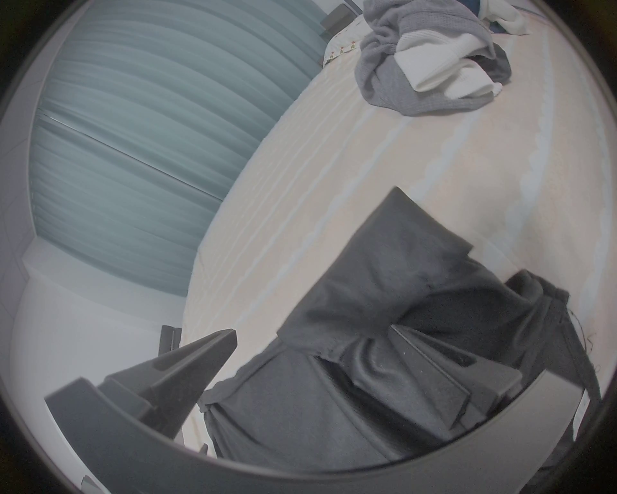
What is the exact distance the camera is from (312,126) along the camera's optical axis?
0.354 meters

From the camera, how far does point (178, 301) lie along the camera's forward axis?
75.34 inches

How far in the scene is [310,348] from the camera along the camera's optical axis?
12.4cm

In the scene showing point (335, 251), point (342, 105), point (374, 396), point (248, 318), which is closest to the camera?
point (374, 396)

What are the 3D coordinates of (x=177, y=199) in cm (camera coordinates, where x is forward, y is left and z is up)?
(118.1, 111.8, 41.2)

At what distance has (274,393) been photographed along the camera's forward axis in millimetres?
153

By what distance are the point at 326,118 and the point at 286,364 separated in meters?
0.448

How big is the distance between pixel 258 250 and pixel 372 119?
0.956ft

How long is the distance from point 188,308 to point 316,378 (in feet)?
3.009

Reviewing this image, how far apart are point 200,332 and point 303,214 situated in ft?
1.660

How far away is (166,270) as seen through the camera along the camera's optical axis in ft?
5.329

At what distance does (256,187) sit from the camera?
19.38 inches

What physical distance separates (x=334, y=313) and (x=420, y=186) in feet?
0.418

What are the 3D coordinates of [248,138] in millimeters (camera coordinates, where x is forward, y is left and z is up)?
(1073, 440, 809)

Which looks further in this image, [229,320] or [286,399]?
[229,320]

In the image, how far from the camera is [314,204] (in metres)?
0.227

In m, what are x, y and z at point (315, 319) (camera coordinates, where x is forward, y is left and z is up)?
(0.116, -0.006, -0.053)

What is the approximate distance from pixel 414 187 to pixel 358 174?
0.074 metres

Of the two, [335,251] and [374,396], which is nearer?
[374,396]

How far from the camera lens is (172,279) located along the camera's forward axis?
173.8cm

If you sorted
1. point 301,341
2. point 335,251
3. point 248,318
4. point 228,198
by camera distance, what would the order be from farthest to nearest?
1. point 228,198
2. point 248,318
3. point 335,251
4. point 301,341

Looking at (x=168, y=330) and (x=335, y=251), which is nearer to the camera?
(x=335, y=251)

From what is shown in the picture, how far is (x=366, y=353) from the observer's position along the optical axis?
101 millimetres
